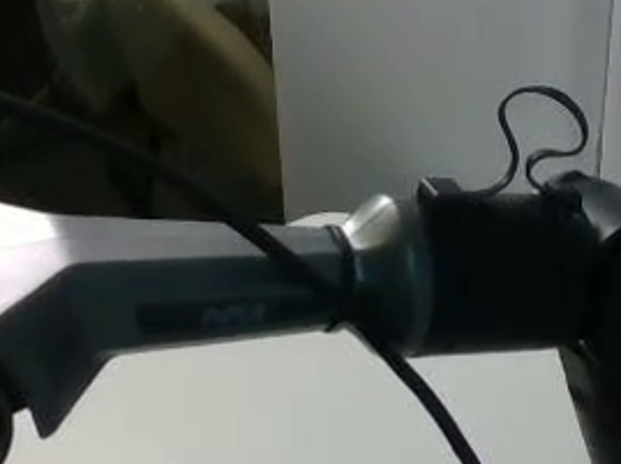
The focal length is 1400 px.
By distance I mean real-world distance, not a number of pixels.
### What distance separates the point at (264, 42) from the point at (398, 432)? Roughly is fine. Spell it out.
One hundred eighteen centimetres.

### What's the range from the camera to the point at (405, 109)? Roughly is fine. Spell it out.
One hundred fifteen centimetres.

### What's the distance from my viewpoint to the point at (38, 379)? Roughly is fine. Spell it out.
Thirty-eight centimetres.

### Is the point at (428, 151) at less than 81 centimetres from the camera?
No.

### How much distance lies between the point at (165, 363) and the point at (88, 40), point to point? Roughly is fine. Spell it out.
One hundred twenty-two centimetres.

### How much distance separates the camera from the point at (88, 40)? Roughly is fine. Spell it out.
Two hundred thirteen centimetres.

